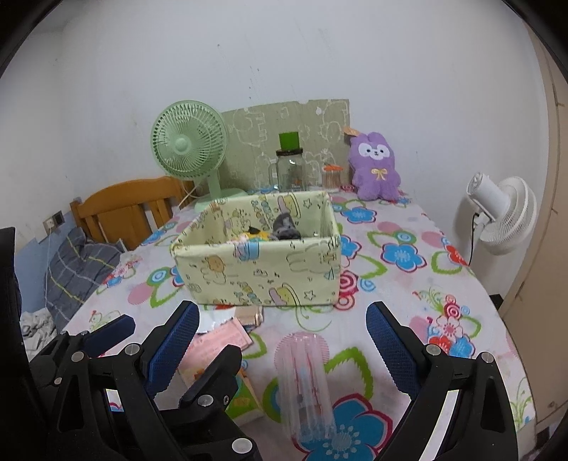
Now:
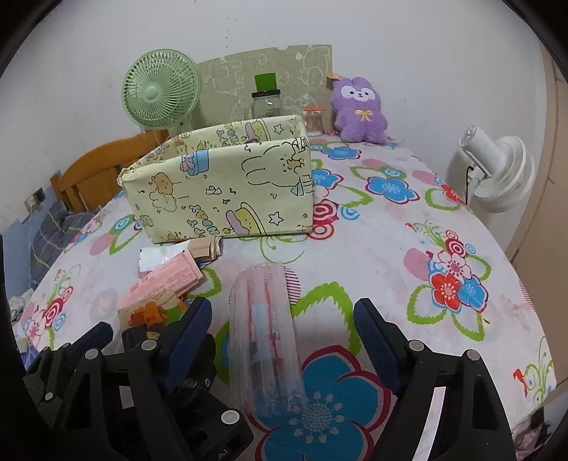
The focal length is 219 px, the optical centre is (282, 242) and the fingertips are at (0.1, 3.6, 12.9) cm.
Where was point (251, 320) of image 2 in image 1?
[298, 379]
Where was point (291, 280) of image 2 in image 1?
[323, 346]
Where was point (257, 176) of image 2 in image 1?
[298, 265]
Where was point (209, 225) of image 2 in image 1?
[253, 297]
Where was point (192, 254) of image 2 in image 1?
[240, 322]
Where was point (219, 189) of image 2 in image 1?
[265, 272]
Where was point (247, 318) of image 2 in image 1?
[295, 377]
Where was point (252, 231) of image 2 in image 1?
[289, 303]
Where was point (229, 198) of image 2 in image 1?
[273, 279]
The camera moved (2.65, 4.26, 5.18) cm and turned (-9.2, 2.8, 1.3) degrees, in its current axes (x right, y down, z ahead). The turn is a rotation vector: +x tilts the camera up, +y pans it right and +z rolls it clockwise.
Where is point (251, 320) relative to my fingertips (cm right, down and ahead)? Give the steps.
In image 1: (298, 379)
Lens distortion: too large to triangulate
Estimated depth ≈ 12.8 cm
Right of the camera ≈ -1.9 cm
Down from the camera ≈ 4.8 cm
Offset = (right, down, depth) - fingertips = (-1.9, 4.8, 12.8) - (0.1, 3.6, 12.9) = (-2.0, 1.2, -0.1) cm
If I closed now, would that point be between the fingertips? maybe
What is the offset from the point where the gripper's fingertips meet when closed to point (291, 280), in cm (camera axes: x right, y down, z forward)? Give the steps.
In image 1: (323, 346)
Lens distortion: too large to triangulate
Estimated depth ≈ 17.8 cm
Right of the camera = (x - centre x) * depth / focal length = (291 - 282) * 17.8 / 219 = 0.7 cm
Down from the camera = (y - centre y) * depth / focal length = (280 - 242) * 17.8 / 219 = 3.1 cm
Offset = (right, down, depth) - fingertips = (0.7, 3.1, 17.8) - (0.1, 3.6, 12.9) = (0.6, -0.5, 4.9) cm
If I closed now, would that point be between the fingertips? no
